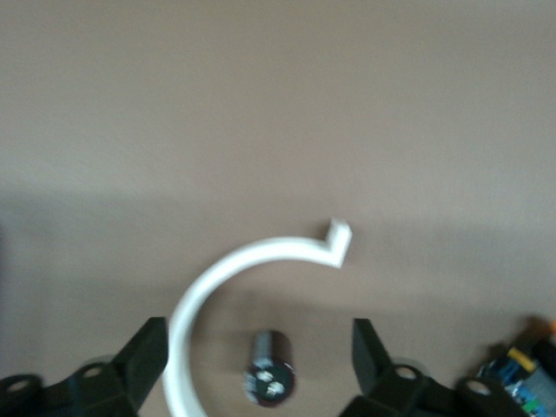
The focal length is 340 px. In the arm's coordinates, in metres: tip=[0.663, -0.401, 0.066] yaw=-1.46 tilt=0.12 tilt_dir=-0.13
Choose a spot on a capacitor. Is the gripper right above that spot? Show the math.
Capacitor: at (268, 380)
Going straight down, the gripper lands at: (263, 305)
Error right in the image ≈ 0.004 m
Error up in the image ≈ -0.030 m
Image right, in the arm's axes = (cos(yaw), sin(yaw)) = (cos(-1.46), sin(-1.46)) = (0.111, -0.994)
Image up, in the arm's axes = (-sin(yaw), cos(yaw)) = (0.994, 0.111)
Move = error right × image right + error up × image up = 0.004 × (0.111, -0.994) + (-0.030) × (0.994, 0.111) = (-0.029, -0.007) m
New position = tip + move = (0.663, -0.401) + (-0.029, -0.007) = (0.634, -0.408) m
Distance to move = √((-0.029)² + (-0.007)²) = 0.030 m
Lined up (within 0.02 m)? 0.030 ≥ 0.02, so no
